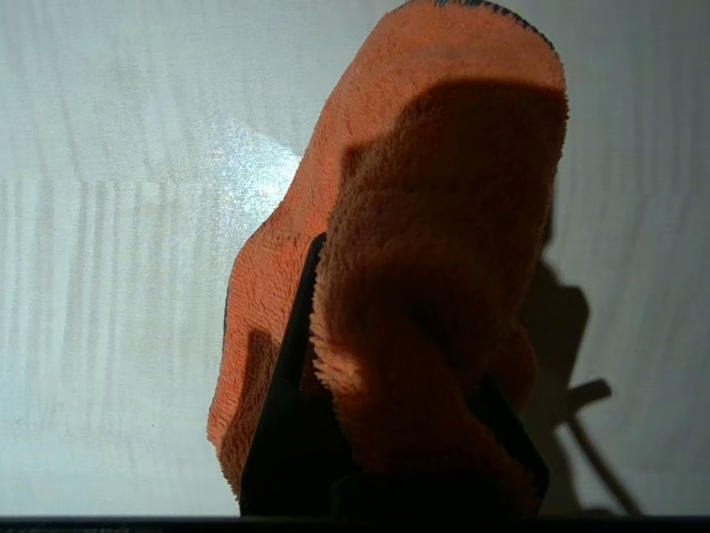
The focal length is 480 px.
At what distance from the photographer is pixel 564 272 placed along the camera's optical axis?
0.229 m

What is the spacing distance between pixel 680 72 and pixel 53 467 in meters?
0.365

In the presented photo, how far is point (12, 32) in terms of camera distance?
0.720 ft

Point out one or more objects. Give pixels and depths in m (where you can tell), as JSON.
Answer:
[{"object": "cloth", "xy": [417, 244]}, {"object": "tabletop", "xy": [40, 260], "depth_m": 0.235}]

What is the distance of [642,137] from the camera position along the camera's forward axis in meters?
0.218

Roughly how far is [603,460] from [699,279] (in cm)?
9.9

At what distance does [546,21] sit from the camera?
211mm

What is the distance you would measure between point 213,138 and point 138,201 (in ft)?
0.160

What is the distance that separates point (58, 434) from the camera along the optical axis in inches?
9.79

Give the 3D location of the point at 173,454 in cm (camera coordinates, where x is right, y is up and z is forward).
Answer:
(-9.7, -10.0, 24.8)

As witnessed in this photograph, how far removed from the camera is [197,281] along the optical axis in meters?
0.234

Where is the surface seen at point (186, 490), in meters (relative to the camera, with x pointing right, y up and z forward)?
(-0.091, -0.120, 0.250)

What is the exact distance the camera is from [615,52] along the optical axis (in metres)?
0.213

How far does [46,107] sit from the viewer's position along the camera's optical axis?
0.224m

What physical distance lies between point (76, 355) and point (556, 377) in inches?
9.62
